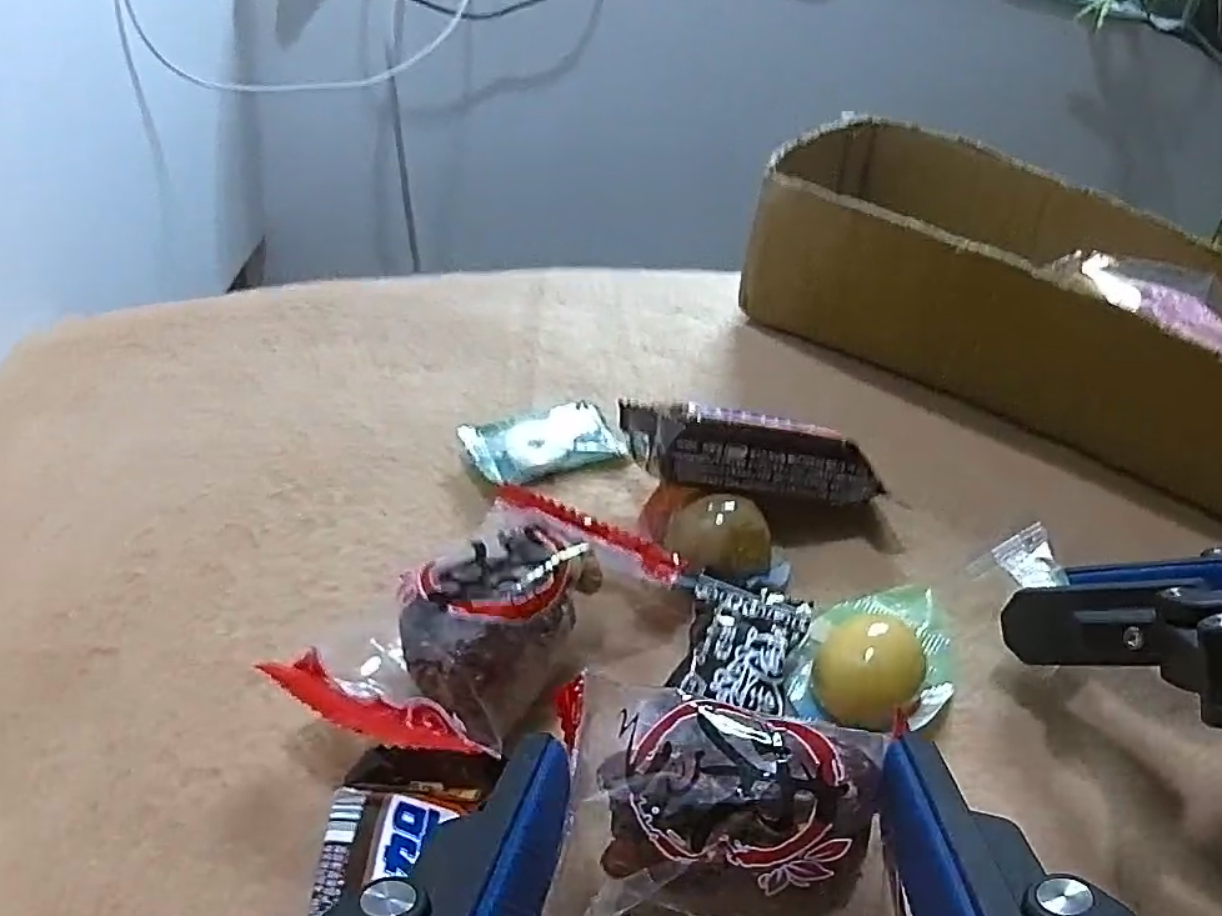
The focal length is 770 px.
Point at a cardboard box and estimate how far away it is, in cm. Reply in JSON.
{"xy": [897, 249], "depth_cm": 24.1}
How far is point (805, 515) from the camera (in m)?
0.219
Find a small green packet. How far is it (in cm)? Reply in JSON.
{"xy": [556, 440], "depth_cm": 21.7}
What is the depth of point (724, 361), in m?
0.271
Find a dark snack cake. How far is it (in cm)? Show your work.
Position in the image: (744, 451)
Endpoints: (624, 432), (874, 472)
Size in pixels = √((874 − 624)² + (472 − 432)²) = 253 px
Physical size ≈ 6.8 cm
Distance from the camera = focal length × physical size / size in pixels = 770 × 6.8 / 253 = 20.7 cm
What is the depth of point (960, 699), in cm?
18.0
